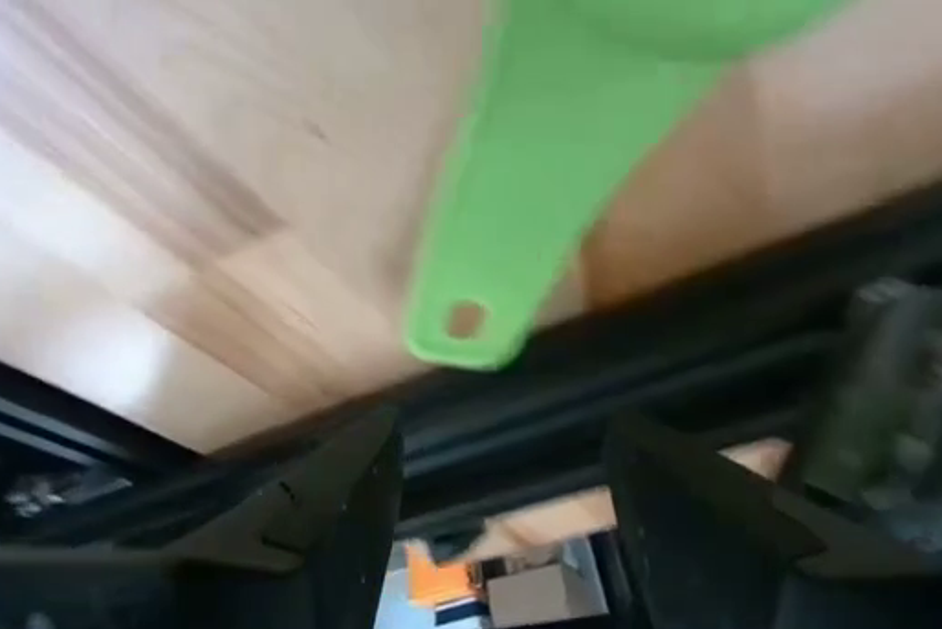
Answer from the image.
What three-part shift, in the hand's frame, reaches the green plastic cup handle at x=554, y=182?
A) right: 0.010 m / up: 0.041 m / forward: 0.021 m
B) right: 0.010 m / down: 0.041 m / forward: 0.021 m

A

